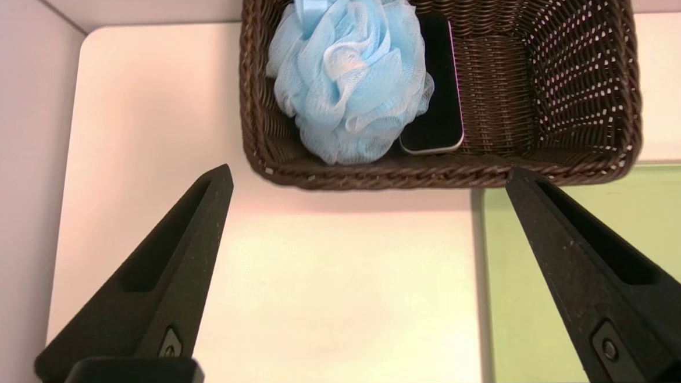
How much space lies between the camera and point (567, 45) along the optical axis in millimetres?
335

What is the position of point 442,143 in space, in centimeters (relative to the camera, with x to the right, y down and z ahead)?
(9.6, -4.5, 35.1)

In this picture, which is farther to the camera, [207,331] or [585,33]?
[207,331]

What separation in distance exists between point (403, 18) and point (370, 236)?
7.78 inches

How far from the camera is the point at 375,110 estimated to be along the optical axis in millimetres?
284

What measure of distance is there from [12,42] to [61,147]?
106mm

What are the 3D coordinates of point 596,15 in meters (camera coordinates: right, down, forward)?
(0.213, -0.146, 0.305)

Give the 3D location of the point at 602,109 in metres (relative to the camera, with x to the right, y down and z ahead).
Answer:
(0.212, -0.066, 0.298)

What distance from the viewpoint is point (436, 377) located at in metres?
0.35

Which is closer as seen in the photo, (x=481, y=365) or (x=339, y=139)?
(x=339, y=139)

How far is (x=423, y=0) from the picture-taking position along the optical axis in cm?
35.7

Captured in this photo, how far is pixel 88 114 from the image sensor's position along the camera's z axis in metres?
0.41

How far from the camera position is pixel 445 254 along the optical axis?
1.197 feet

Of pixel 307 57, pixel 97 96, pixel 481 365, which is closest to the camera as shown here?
pixel 307 57

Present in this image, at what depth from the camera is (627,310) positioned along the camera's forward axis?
0.07 metres

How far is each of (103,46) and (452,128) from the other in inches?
15.47

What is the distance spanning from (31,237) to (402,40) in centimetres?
38.6

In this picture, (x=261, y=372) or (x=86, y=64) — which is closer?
(x=261, y=372)

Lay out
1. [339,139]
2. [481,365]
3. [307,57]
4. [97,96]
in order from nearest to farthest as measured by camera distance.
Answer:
1. [307,57]
2. [339,139]
3. [481,365]
4. [97,96]

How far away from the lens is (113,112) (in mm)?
405

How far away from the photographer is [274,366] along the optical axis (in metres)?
0.35

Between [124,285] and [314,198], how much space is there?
305mm

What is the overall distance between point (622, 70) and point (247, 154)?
0.29 m
